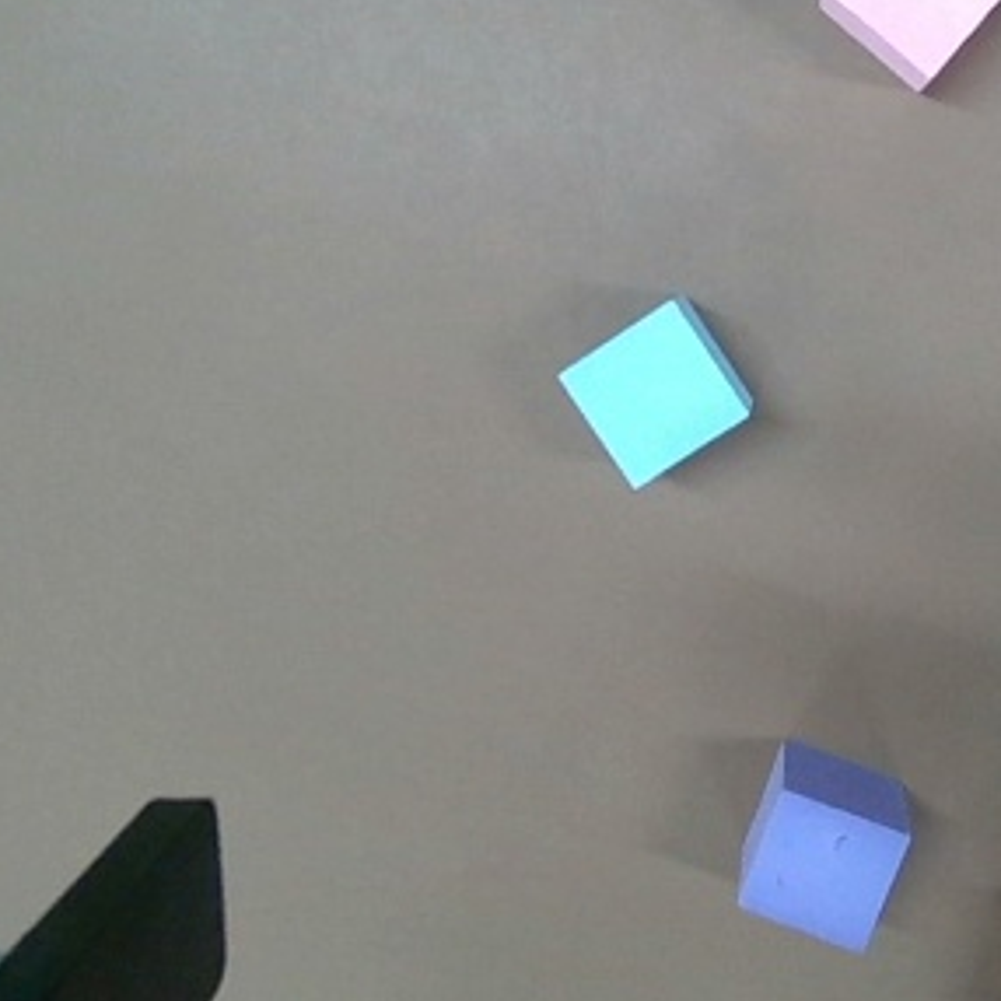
If a person looks straight into the lens, is the light blue block @ (659,390) on their right side relative to the purple cube @ (827,838)?
Yes
Imagine a barrier running down the right edge of the frame. Which would be nearer to it sideways, the light blue block @ (659,390) or the purple cube @ (827,838)?
The purple cube
Suppose the image is mirrored top-to-bottom; is the light blue block @ (659,390) then positioned higher in it than the purple cube @ (827,838)?
No
